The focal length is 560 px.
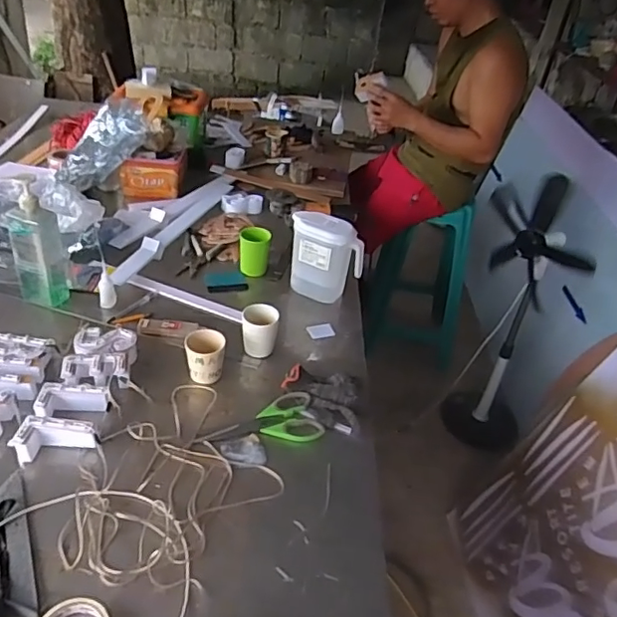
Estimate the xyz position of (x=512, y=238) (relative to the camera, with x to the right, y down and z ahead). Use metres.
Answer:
(0.632, -0.218, 1.732)

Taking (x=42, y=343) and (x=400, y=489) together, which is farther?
(x=400, y=489)

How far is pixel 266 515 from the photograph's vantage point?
0.858m

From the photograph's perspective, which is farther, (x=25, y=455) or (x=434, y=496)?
(x=434, y=496)

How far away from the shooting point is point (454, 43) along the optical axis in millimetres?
1949

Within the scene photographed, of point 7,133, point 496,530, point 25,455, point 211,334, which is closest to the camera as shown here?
point 25,455

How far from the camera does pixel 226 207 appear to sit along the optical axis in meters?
1.656

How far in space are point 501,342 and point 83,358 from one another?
56.78 inches

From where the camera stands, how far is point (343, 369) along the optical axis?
1154mm

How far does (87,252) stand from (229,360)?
0.483 m

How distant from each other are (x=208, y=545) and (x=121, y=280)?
2.198 ft

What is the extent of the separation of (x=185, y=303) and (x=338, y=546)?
2.141 ft

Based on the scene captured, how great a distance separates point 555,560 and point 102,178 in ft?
5.172

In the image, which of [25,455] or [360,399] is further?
[360,399]

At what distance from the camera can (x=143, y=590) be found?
0.743 meters

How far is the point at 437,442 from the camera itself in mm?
1915

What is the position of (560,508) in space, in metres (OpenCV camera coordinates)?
(0.632, 0.500, 1.397)

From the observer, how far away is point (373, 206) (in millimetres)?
2153

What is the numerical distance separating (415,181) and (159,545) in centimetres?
154.1

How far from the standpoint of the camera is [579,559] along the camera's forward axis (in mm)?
1305

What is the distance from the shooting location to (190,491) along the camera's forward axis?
2.850ft

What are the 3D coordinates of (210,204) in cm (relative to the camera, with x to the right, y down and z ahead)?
(-29.2, -31.0, 166.1)

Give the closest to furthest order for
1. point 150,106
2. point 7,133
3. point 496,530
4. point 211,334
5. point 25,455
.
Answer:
point 25,455, point 211,334, point 496,530, point 150,106, point 7,133
